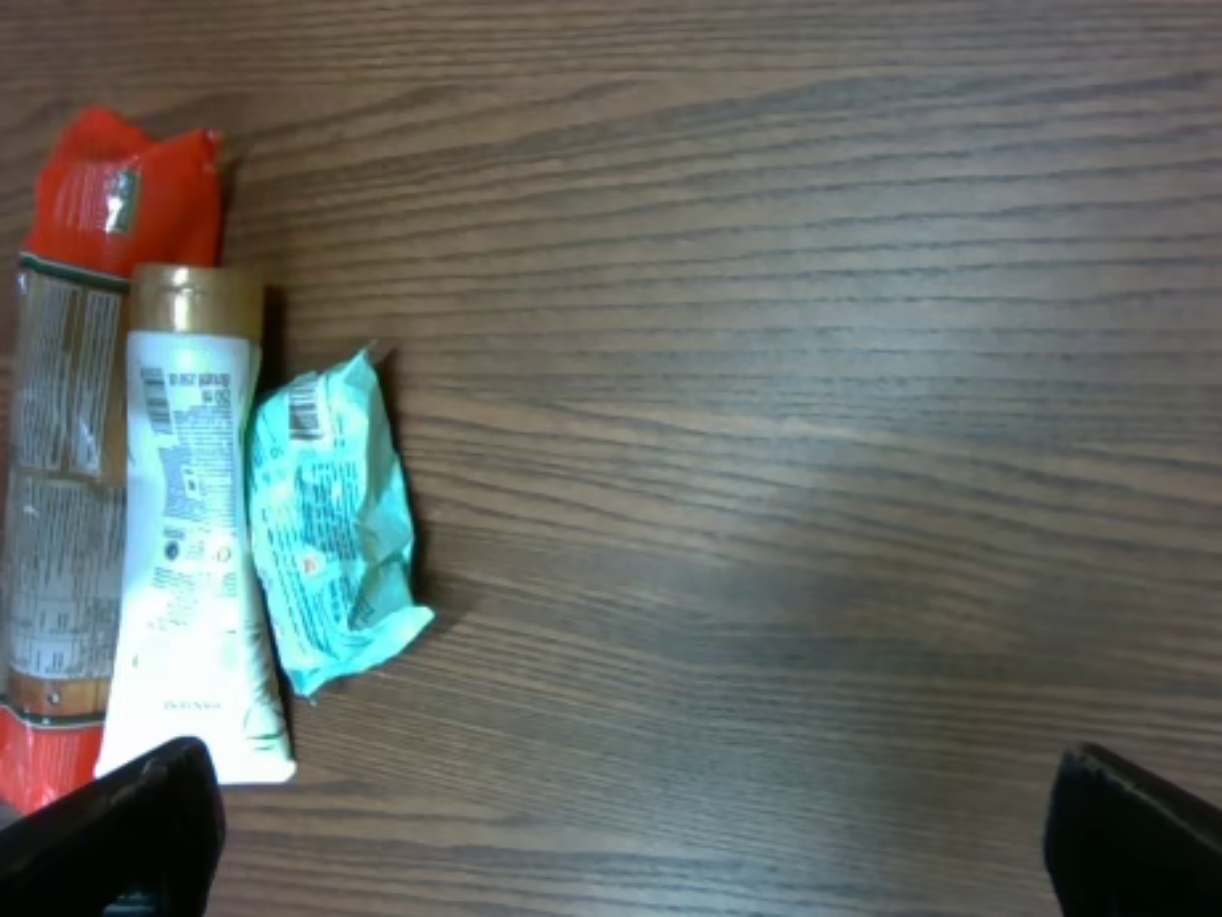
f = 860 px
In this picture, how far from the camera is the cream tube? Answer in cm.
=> 34.0 cm.
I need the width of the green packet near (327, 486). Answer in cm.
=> Around 5.8 cm across.
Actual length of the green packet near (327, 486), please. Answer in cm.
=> It's 11.1 cm long.
